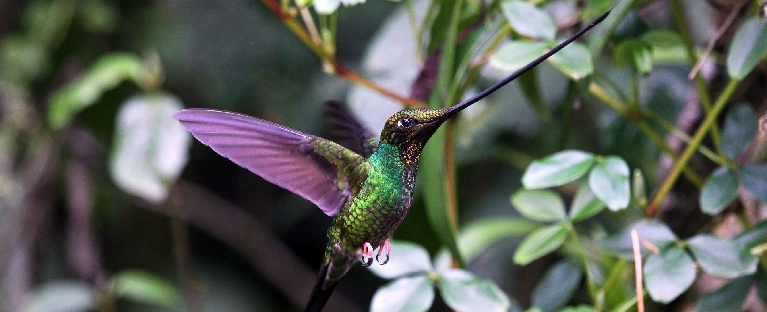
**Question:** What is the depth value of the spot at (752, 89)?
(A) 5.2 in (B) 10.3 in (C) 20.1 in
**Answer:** (C) 20.1 in

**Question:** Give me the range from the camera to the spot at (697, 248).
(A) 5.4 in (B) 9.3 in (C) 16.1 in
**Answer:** (C) 16.1 in

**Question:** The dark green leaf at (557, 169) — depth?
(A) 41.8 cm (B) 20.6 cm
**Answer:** (A) 41.8 cm

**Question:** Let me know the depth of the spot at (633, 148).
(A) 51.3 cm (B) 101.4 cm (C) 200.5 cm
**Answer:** (A) 51.3 cm

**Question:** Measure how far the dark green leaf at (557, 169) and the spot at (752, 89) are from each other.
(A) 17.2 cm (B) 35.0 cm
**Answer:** (A) 17.2 cm

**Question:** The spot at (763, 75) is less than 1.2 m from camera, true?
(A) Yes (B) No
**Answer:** (A) Yes

